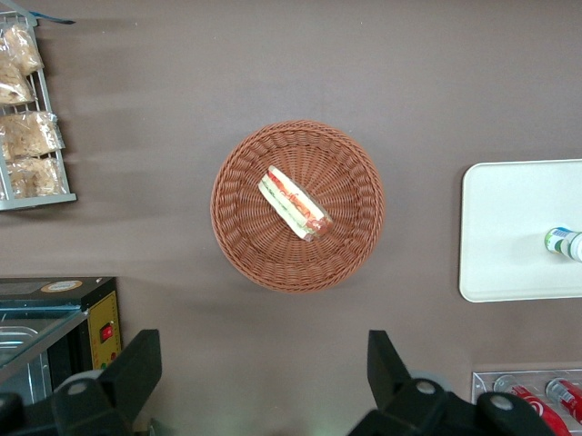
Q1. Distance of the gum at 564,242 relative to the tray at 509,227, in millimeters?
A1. 85

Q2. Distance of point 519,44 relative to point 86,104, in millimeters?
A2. 747

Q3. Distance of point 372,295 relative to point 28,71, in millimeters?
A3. 681

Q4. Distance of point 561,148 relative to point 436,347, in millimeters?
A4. 433

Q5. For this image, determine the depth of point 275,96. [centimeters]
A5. 60.2

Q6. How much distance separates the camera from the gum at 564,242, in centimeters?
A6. 60.9

